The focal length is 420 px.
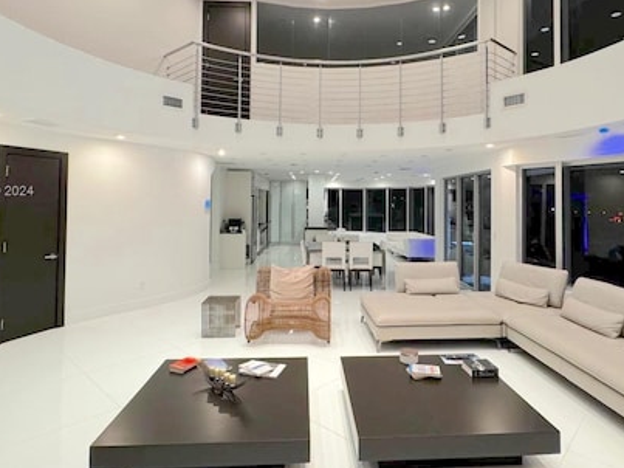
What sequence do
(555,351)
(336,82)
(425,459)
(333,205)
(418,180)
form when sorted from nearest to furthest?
(425,459), (555,351), (336,82), (418,180), (333,205)

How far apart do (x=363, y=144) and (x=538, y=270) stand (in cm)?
337

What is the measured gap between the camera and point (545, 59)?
6274 millimetres

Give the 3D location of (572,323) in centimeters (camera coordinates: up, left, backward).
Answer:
(-95, -286, -456)

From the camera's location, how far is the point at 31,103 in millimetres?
4577

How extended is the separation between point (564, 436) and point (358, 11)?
8473 mm

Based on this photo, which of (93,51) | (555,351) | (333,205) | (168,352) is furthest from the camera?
(333,205)

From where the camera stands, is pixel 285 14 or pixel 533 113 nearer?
pixel 533 113

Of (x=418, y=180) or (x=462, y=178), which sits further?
(x=418, y=180)

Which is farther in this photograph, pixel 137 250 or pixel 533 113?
pixel 137 250

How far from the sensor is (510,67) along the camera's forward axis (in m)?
6.74

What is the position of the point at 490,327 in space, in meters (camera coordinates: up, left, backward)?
(-1.08, -2.13, -5.01)

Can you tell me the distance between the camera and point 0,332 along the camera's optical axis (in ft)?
18.1

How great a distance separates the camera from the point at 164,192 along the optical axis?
24.4 ft

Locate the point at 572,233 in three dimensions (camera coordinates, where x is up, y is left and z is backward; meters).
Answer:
(0.04, -3.98, -6.21)

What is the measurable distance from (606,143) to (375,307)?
3788 mm

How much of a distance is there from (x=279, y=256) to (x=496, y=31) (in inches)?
353

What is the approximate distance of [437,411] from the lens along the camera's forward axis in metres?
2.99

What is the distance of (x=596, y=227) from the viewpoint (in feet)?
19.0

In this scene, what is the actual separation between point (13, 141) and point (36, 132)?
0.32m

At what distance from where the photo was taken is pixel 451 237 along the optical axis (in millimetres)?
9821

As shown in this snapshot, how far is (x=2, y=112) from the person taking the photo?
464cm

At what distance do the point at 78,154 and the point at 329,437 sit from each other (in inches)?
211
